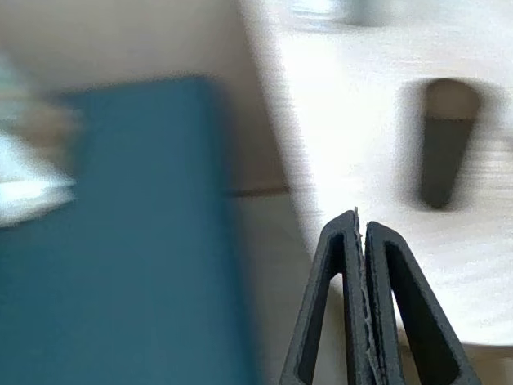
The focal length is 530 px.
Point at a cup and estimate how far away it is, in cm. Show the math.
Location: (443, 142)
Endpoints: (447, 205), (452, 78)
Size in pixels = sqrt((452 - 447)^2 + (205 - 78)^2) = 127 px
Real size ≈ 12.2 cm
Depth = focal length * real size / size in pixels = 530 * 12.2 / 127 = 50.9 cm
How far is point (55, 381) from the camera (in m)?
0.801
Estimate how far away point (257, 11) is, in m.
1.001
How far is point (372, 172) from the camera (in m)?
0.616
